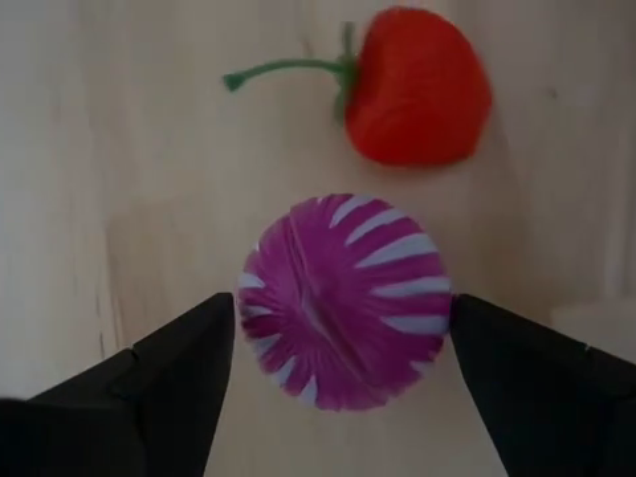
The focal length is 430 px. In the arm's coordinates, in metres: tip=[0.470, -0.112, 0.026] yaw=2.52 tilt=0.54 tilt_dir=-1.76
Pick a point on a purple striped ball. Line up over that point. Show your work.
Purple striped ball: at (345, 301)
Going straight down, the gripper lands at: (343, 317)
Offset right in the image ≈ 0.002 m
Offset up in the image ≈ 0.004 m
Image right, in the arm's axes = (cos(yaw), sin(yaw)) = (cos(2.52), sin(2.52)) = (-0.813, 0.582)
Image up, in the arm's axes = (-sin(yaw), cos(yaw)) = (-0.582, -0.813)
Move = offset right * image right + offset up * image up = 0.002 * (-0.813, 0.582) + 0.004 * (-0.582, -0.813) = (-0.004, -0.002) m
Goal = tip + move = (0.470, -0.112) + (-0.004, -0.002) = (0.466, -0.114) m
Distance to move = sqrt((-0.004)^2 + (-0.002)^2) = 0.004 m
Lined up already (within 0.02 m)? 0.004 < 0.02, so yes
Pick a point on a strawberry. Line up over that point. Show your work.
Strawberry: at (418, 86)
Going straight down, the gripper lands at: (343, 317)
Offset right in the image ≈ 0.021 m
Offset up in the image ≈ 0.055 m
Image right, in the arm's axes = (cos(yaw), sin(yaw)) = (cos(2.52), sin(2.52)) = (-0.813, 0.582)
Image up, in the arm's axes = (-sin(yaw), cos(yaw)) = (-0.582, -0.813)
Move = offset right * image right + offset up * image up = 0.021 * (-0.813, 0.582) + 0.055 * (-0.582, -0.813) = (-0.049, -0.032) m
Goal = tip + move = (0.470, -0.112) + (-0.049, -0.032) = (0.421, -0.144) m
Distance to move = sqrt((-0.049)^2 + (-0.032)^2) = 0.059 m
Lined up already (within 0.02 m)? 0.059 >= 0.02, so no
